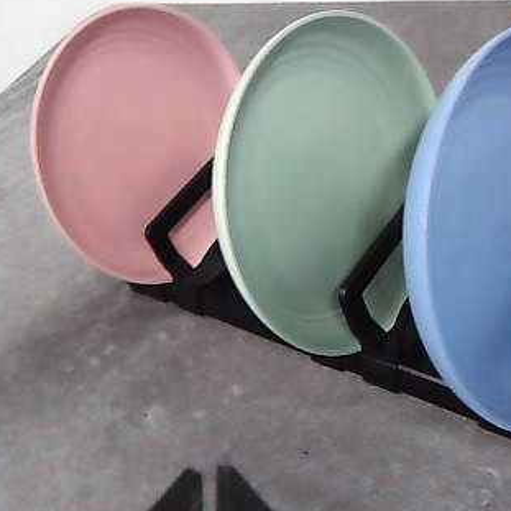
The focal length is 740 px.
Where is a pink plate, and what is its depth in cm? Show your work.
Position in the image: (124, 138)
Endpoints: (80, 251), (163, 7)
Size in pixels = √((163 - 80)² + (251 - 7)²) = 258 px
Physical size ≈ 18.7 cm
Depth = focal length × physical size / size in pixels = 740 × 18.7 / 258 = 53.6 cm
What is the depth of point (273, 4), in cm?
87.9
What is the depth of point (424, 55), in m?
0.693
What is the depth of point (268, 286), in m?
0.416
